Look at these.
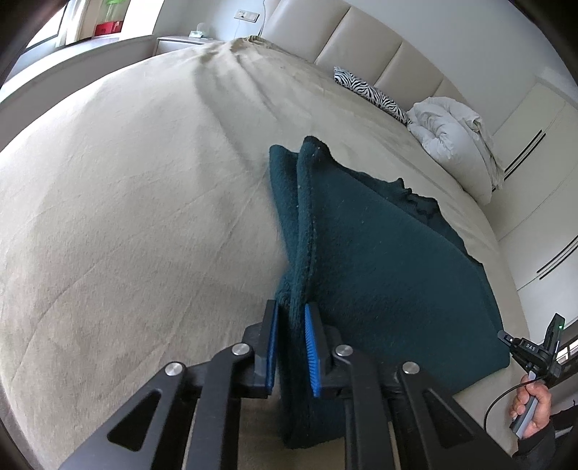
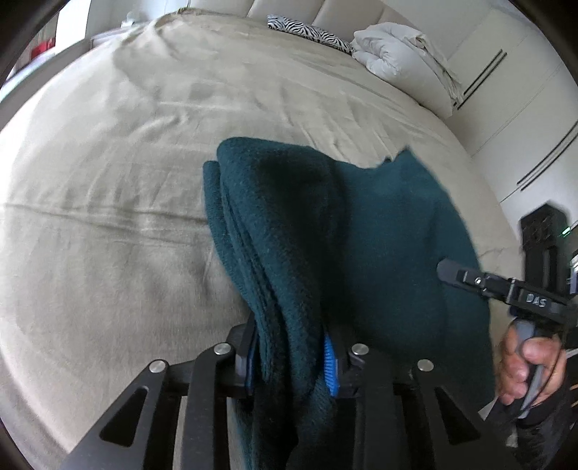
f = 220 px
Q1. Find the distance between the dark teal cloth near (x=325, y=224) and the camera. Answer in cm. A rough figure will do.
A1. 15

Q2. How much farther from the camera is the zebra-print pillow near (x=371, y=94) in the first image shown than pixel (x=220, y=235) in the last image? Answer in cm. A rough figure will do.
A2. 98

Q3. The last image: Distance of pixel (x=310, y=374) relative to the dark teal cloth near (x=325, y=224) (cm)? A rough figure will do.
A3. 10

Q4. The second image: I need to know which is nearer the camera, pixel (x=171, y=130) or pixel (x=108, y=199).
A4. pixel (x=108, y=199)

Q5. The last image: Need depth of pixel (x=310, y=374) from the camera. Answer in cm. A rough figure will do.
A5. 8

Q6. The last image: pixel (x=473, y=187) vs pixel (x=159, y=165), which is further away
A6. pixel (x=473, y=187)

